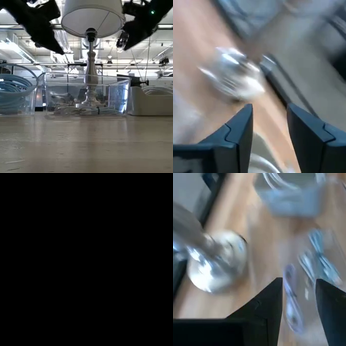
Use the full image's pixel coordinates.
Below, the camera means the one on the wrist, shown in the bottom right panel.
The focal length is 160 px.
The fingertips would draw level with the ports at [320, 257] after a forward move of 18 centimeters.
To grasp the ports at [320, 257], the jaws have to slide right.
